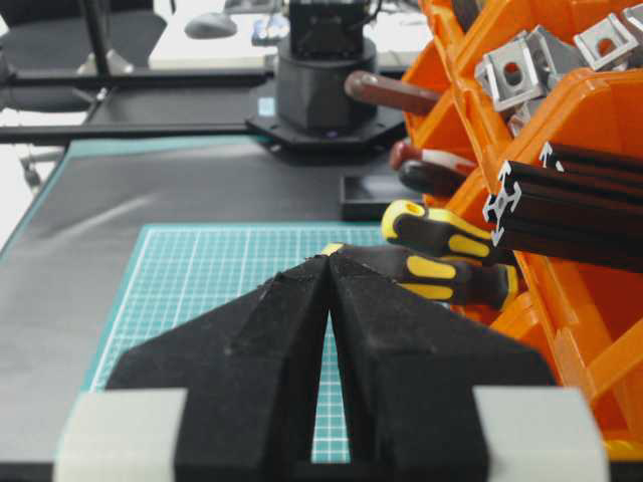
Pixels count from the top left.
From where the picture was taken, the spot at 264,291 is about 119 millimetres away.
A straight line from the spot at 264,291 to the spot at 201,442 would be 43 millimetres long.
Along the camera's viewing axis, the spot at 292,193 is 667 millimetres out.
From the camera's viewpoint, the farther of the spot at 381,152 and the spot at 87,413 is the spot at 381,152.
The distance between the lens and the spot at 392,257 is 299 millimetres.
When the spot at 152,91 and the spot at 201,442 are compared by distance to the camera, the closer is the spot at 201,442.
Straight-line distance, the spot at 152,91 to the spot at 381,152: 331 millimetres.
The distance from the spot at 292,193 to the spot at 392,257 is 378 millimetres.
